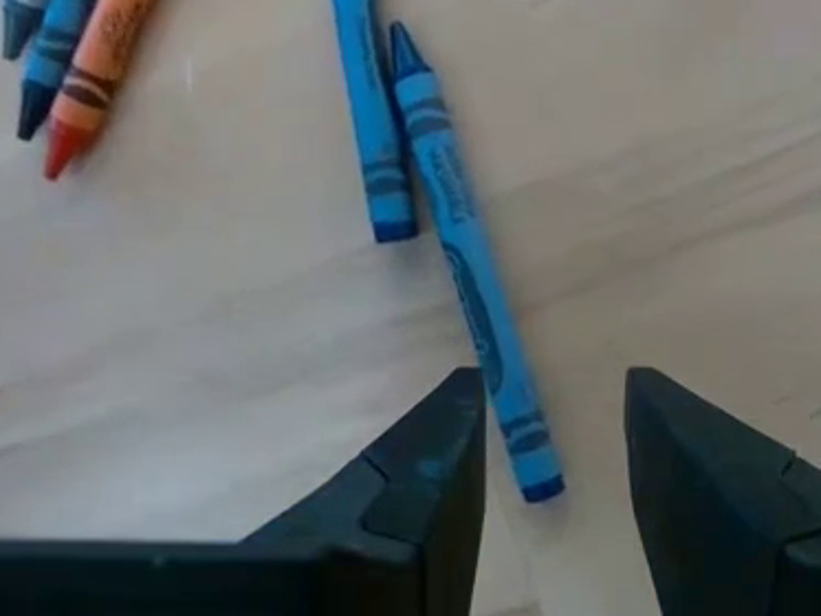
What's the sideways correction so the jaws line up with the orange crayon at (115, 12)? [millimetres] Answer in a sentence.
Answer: I'd say 87 millimeters to the left.
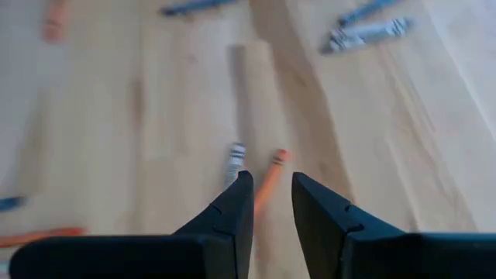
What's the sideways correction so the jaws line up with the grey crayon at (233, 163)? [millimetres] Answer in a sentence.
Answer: I'd say 27 millimeters to the left.
